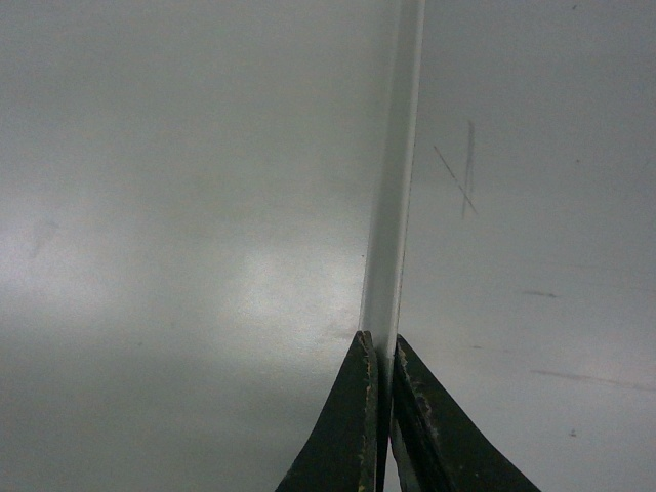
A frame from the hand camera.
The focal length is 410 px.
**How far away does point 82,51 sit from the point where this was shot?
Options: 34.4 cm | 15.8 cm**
15.8 cm

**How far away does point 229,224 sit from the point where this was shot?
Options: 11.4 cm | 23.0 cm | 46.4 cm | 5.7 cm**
11.4 cm

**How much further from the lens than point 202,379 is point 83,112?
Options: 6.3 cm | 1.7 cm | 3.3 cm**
3.3 cm

